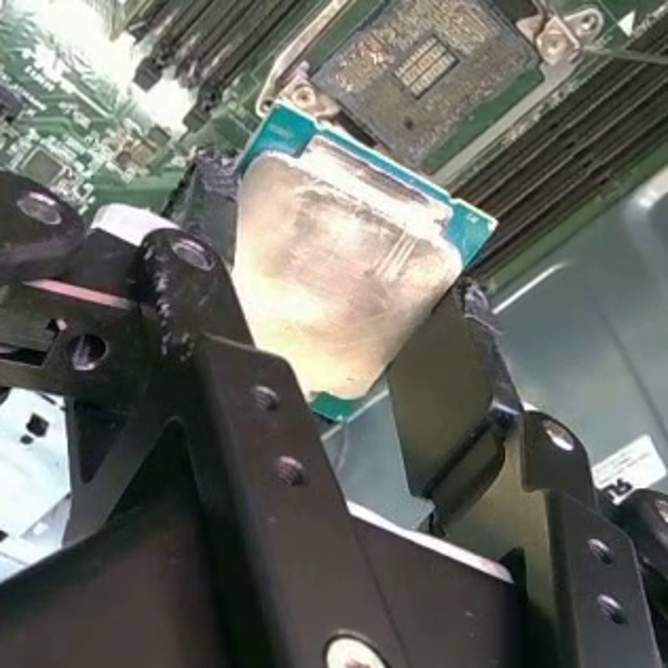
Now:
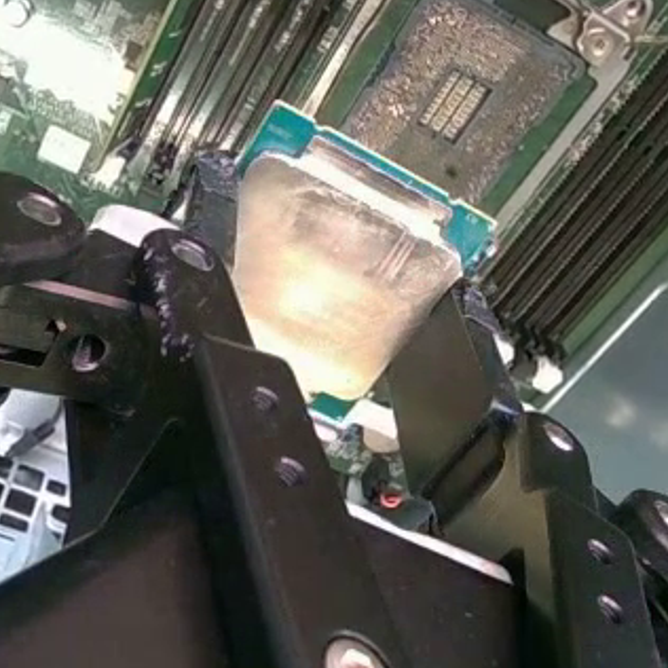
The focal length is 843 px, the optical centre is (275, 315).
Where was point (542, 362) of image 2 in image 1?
hidden
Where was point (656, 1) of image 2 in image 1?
[606, 21]
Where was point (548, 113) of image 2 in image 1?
[500, 93]
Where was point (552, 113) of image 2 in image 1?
[503, 94]
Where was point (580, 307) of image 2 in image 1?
[485, 270]
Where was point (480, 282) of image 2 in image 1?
hidden
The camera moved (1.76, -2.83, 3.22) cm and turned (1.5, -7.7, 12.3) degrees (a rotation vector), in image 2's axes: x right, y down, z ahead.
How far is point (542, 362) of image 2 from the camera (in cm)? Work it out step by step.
Same point in image 1: hidden, so can't triangulate
Depth ≈ 28.0 cm
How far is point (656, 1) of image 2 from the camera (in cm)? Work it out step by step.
Same point in image 1: (606, 21)
Lens distortion: small
Corrected for the turn = (606, 21) rotated by (-1.5, 7.7, -12.3) degrees = (666, -50)
Parallax in y = -50 - 1 = -51 px
Pixels from centre = -50 - 315 = -365 px
Depth = (focal length * move down - pixels from centre * move ahead) / parallax = (843 * (-2.83) - (-365) * 3.22) / (-51) = (-2385.69 - (-1175.3)) / (-51) = -1210.39 / (-51) = 23.7 cm
